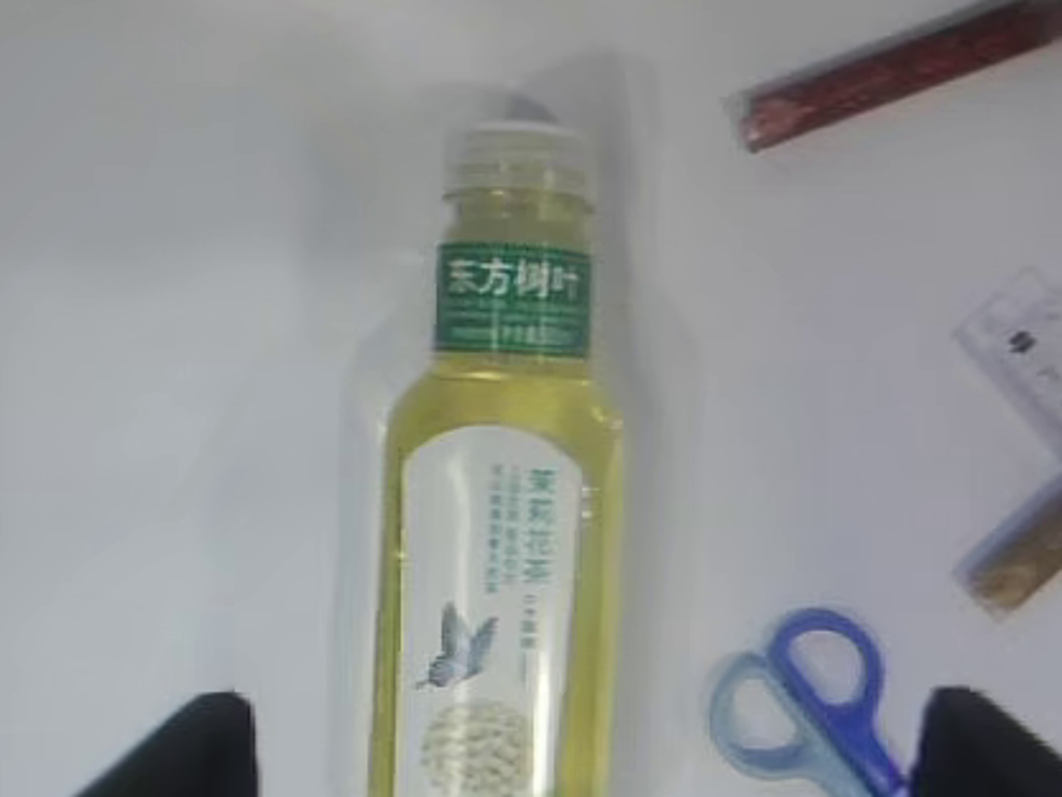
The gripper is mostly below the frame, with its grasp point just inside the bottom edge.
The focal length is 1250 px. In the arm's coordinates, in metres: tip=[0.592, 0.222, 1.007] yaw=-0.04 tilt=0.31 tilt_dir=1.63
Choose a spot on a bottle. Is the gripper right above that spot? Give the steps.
Bottle: at (493, 545)
Going straight down, the gripper lands at: (599, 531)
Gap right in the picture ≈ -0.026 m
Gap up in the picture ≈ -0.002 m
Picture right, in the arm's axes = (cos(yaw), sin(yaw)) = (cos(-0.04), sin(-0.04)) = (0.999, -0.040)
Picture up, in the arm's axes = (-sin(yaw), cos(yaw)) = (0.040, 0.999)
Move = gap right * picture right + gap up * picture up = -0.026 * (0.999, -0.040) + (-0.002) * (0.040, 0.999) = (-0.026, -0.001) m
New position = tip + move = (0.592, 0.222) + (-0.026, -0.001) = (0.566, 0.221) m
Distance to move = sqrt((-0.026)^2 + (-0.001)^2) = 0.026 m
Lined up (within 0.02 m)? 0.026 >= 0.02, so no
